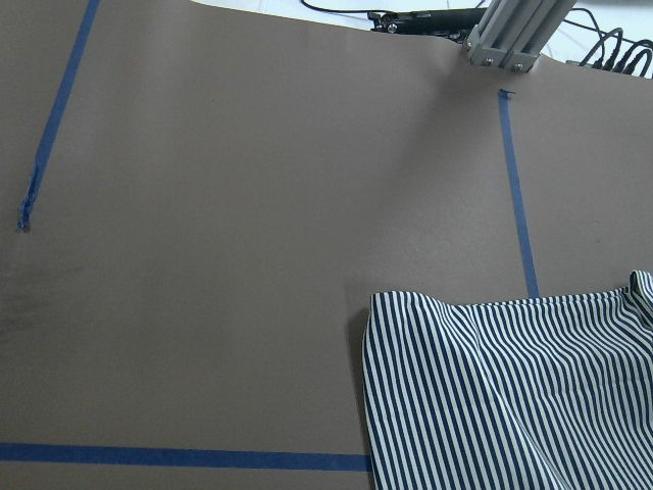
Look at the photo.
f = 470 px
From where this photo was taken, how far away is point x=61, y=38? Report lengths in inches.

The camera sees point x=61, y=38 at a depth of 16.4 inches.

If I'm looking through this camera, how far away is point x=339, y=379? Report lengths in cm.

Point x=339, y=379 is at a depth of 33.6 centimeters.

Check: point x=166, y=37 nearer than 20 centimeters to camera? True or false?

false

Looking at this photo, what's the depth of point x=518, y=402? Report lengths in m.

Relative to the camera, point x=518, y=402 sits at a depth of 0.346 meters.

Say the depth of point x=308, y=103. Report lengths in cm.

Looking through the camera, point x=308, y=103 is about 43.2 centimeters away.

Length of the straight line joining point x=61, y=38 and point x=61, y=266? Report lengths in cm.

The estimated distance from point x=61, y=266 to point x=61, y=38 is 21.9 centimeters.

